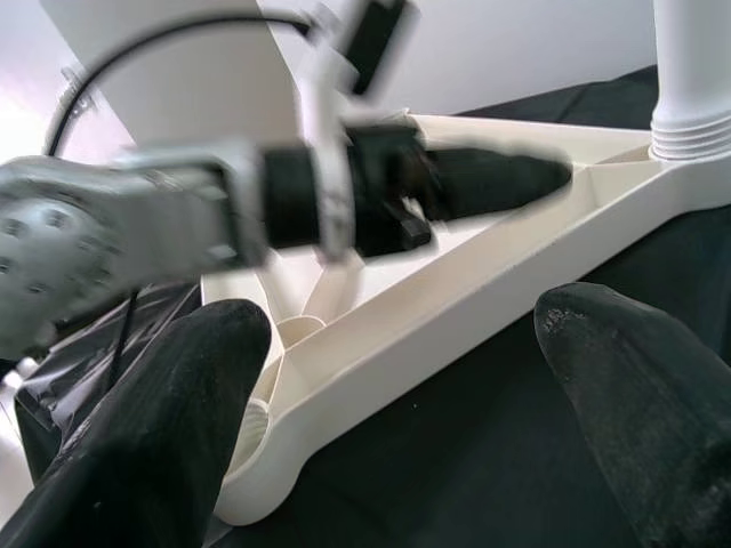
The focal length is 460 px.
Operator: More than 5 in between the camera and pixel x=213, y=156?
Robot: yes
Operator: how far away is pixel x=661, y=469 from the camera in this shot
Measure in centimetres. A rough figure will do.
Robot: The depth is 6 cm.
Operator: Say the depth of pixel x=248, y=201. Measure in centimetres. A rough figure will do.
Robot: Approximately 19 cm.
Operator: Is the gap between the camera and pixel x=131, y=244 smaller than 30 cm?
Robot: yes
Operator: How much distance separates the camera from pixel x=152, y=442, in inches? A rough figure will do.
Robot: Estimated at 2 in.
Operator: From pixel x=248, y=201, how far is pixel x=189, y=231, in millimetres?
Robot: 26 mm
